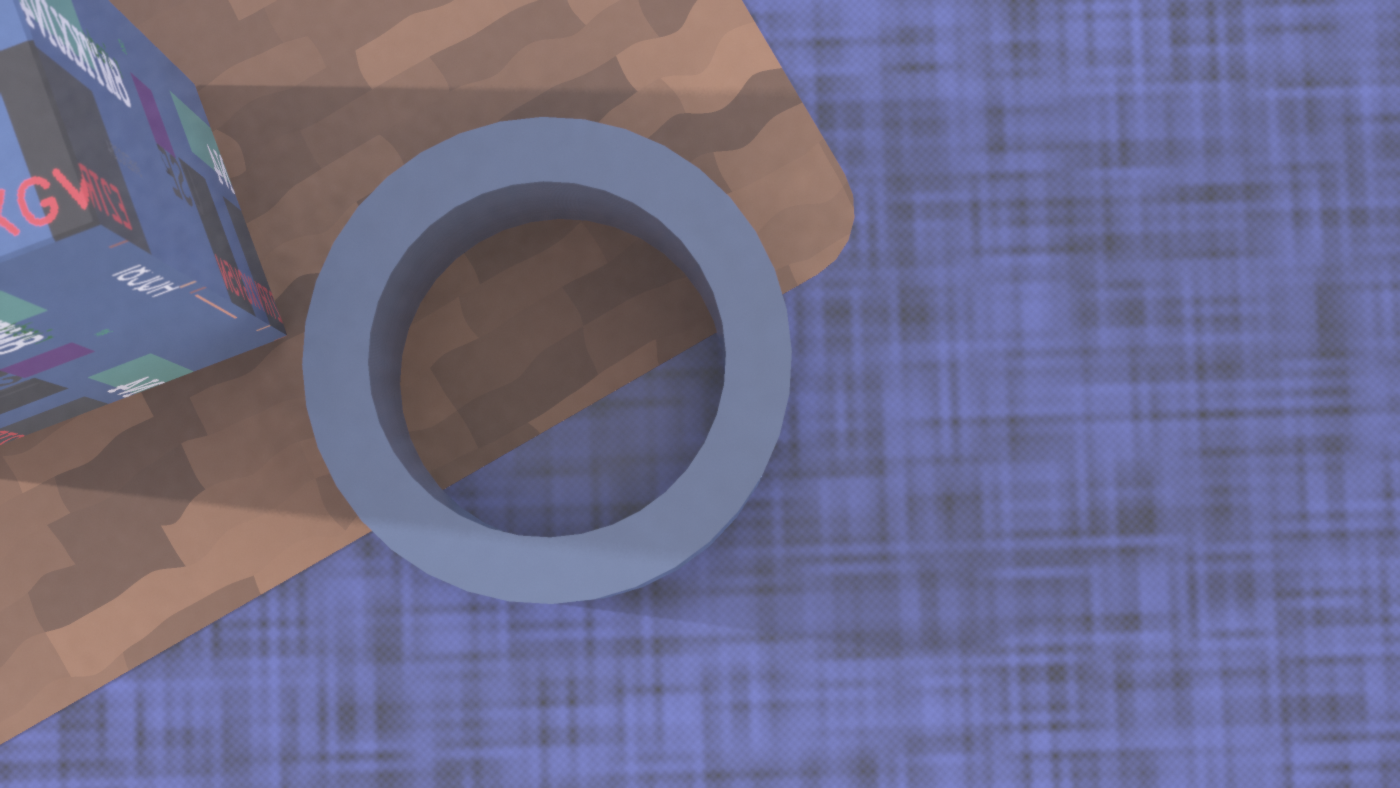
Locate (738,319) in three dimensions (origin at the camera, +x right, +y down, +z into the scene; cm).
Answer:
(0.8, -1.6, 46.5)

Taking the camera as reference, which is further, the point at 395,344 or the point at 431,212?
the point at 395,344

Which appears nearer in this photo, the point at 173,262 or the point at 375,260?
the point at 173,262

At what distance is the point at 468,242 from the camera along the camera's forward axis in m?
0.508

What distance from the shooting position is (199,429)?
0.512 m

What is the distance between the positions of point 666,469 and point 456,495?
49 mm

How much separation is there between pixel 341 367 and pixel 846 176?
13.1cm

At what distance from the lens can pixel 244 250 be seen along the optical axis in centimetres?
49.7

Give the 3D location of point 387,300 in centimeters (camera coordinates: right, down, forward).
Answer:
(-6.8, -2.0, 47.5)

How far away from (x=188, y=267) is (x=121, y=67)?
0.044 m

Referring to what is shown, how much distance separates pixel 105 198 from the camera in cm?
36.8

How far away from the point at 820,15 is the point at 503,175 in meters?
0.098

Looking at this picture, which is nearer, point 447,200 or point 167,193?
point 167,193

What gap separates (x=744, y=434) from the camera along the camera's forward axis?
46.3 cm

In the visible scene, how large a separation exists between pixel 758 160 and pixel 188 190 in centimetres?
13.6

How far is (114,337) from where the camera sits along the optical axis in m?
0.443

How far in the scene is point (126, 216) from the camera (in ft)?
1.245

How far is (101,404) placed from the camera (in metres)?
0.509

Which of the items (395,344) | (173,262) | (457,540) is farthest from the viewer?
(395,344)

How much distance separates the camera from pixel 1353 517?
509mm

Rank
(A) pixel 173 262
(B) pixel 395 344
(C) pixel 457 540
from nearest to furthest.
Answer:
(A) pixel 173 262, (C) pixel 457 540, (B) pixel 395 344

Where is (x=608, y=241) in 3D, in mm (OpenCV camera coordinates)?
(-22, -36, 515)

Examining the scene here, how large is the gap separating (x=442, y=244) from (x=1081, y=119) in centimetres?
15.4
